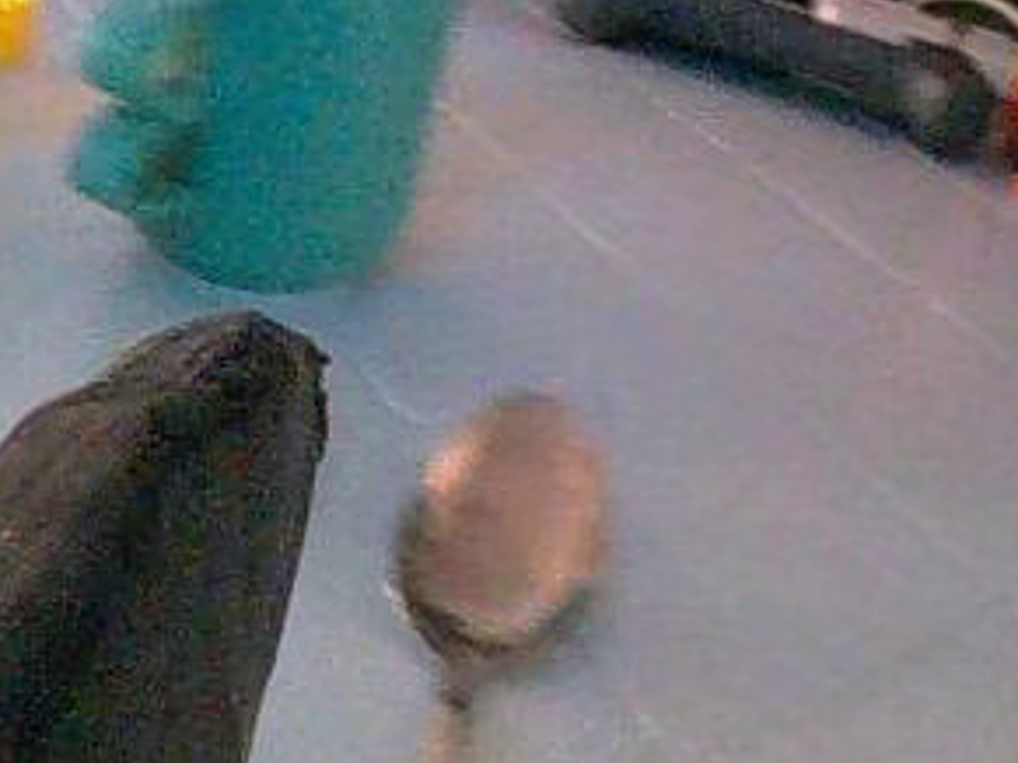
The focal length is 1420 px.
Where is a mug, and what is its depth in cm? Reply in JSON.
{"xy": [271, 50], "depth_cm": 31.2}
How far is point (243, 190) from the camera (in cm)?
32.9
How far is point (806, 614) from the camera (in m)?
0.302
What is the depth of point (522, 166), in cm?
48.0
